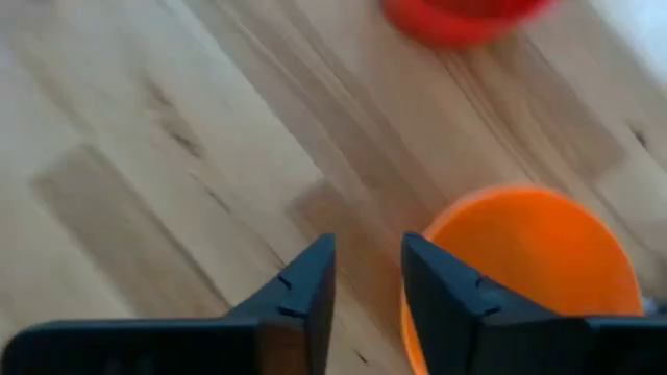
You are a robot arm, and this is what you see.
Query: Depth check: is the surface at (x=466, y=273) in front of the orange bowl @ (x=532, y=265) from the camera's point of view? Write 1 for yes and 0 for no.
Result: 1
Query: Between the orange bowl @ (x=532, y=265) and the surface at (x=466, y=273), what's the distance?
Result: around 14.5 centimeters
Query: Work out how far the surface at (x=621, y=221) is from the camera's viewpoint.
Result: around 21.2 centimeters
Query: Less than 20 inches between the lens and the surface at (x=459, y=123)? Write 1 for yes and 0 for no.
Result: 1
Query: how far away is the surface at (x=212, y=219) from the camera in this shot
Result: around 19.1 centimeters
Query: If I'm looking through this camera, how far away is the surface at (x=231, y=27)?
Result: around 20.6 centimeters
